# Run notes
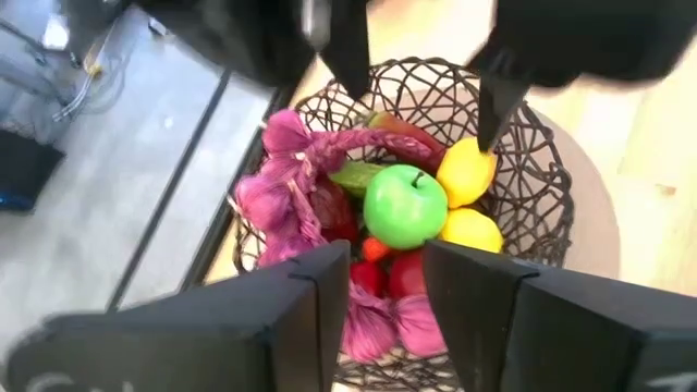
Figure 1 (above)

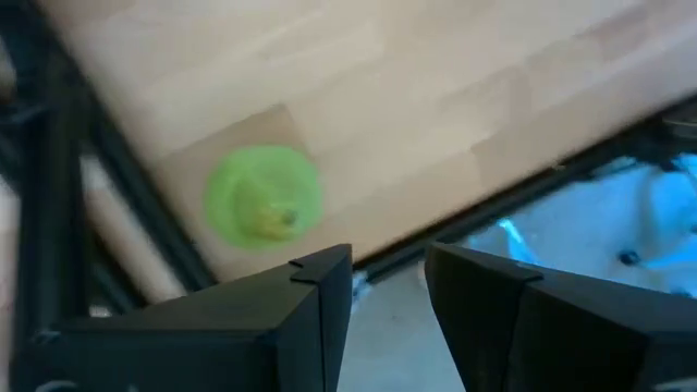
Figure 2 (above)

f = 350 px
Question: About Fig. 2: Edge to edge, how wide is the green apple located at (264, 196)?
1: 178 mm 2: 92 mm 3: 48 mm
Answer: 2

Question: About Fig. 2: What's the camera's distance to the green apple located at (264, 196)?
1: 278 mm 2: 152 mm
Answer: 1

